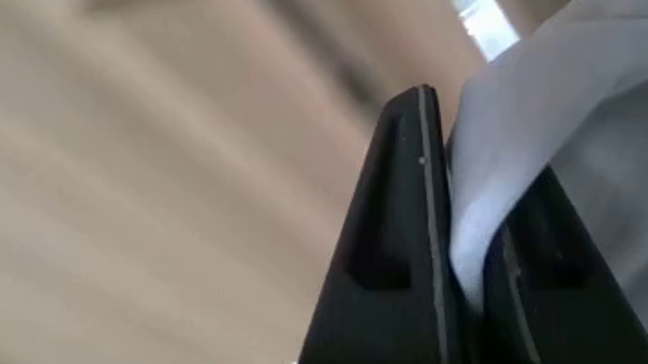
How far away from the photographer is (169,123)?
844 millimetres

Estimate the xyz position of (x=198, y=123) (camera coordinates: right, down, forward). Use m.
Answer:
(-0.169, -0.083, 0.846)

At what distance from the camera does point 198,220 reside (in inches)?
40.18

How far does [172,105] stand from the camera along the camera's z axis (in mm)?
816

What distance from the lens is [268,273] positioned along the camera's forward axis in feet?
3.80

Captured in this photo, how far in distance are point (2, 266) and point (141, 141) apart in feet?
1.28

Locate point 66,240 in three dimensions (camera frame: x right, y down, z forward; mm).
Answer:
(-410, 92, 1034)

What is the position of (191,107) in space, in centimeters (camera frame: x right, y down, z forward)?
(-17.4, -10.2, 82.1)

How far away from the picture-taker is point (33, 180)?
36.08 inches

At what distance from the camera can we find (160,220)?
3.322ft

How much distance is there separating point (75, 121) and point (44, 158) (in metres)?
0.09

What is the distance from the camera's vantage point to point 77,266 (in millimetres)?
1091

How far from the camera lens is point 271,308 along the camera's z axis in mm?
1258

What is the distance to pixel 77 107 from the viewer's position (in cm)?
81.3
